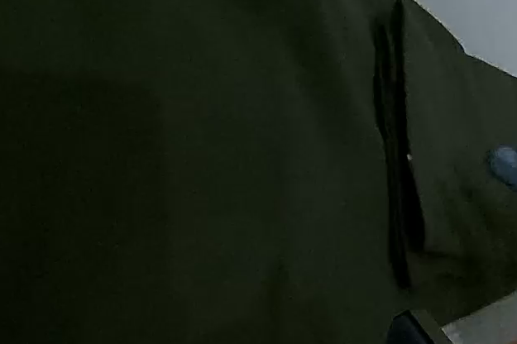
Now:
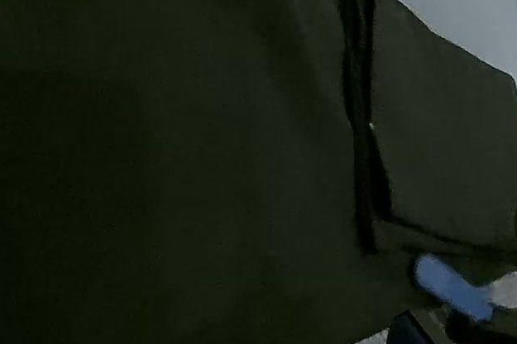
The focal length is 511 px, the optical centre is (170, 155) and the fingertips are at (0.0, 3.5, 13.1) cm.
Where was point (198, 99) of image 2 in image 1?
[231, 113]
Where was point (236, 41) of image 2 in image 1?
[270, 55]
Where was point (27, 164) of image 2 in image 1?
[55, 176]
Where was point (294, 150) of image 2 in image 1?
[327, 166]
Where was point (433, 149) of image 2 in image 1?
[462, 164]
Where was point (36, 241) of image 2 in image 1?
[61, 254]
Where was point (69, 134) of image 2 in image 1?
[99, 146]
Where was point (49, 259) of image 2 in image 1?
[73, 273]
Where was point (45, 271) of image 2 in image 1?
[69, 285]
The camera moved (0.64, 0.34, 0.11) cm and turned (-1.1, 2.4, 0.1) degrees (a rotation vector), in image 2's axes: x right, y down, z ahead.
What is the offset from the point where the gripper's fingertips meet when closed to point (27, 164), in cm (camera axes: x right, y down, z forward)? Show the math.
Match in image 1: (55, 176)
Lens distortion: too large to triangulate
Depth by eye ≈ 13.4 cm
Right of the camera ≈ -3.9 cm
Down from the camera ≈ 0.3 cm
Offset = (right, down, depth) - fingertips = (-3.9, 0.3, 13.4) - (0.0, 3.5, 13.1) = (-3.9, -3.2, 0.3) cm
Between the fingers? no
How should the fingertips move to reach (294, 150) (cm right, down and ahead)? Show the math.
Match in image 1: (327, 166)
Lens distortion: too large to triangulate
Depth by eye ≈ 20.4 cm
Right of the camera = (x - centre x) · depth / focal length = (294 - 170) · 20.4 / 511 = 5.0 cm
Down from the camera = (y - centre y) · depth / focal length = (150 - 155) · 20.4 / 511 = -0.2 cm
Offset = (right, down, depth) - fingertips = (5.0, -0.2, 20.4) - (0.0, 3.5, 13.1) = (5.0, -3.7, 7.3) cm
Between the fingers? no
